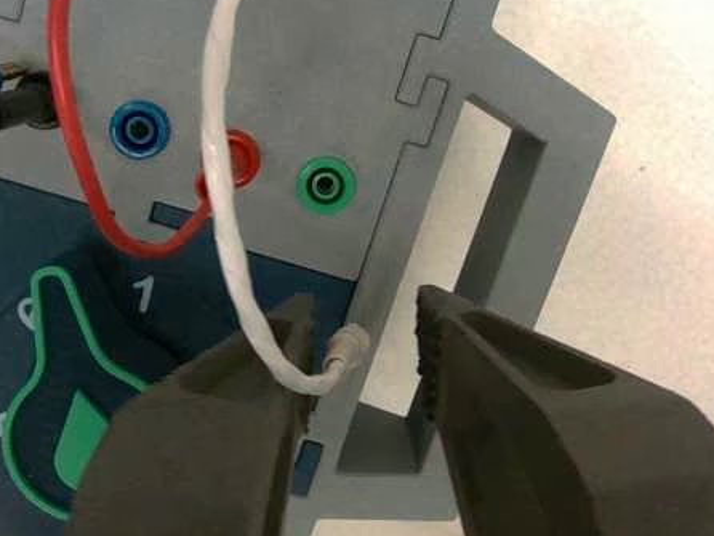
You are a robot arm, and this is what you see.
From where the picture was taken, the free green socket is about 16 centimetres away.
